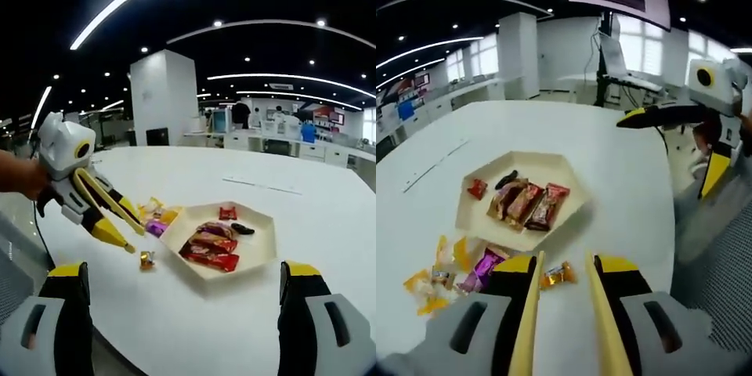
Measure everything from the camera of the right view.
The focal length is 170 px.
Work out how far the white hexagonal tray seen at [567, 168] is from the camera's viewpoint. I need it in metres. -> 0.296 m
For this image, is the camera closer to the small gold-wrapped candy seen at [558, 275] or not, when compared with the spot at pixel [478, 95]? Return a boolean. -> true
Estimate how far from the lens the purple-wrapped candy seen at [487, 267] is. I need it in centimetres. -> 16.6 cm
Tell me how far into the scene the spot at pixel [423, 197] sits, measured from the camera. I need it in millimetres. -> 271 mm
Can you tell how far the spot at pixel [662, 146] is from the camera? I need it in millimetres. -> 416 mm
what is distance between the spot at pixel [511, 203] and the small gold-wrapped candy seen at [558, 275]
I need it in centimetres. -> 12.6 cm
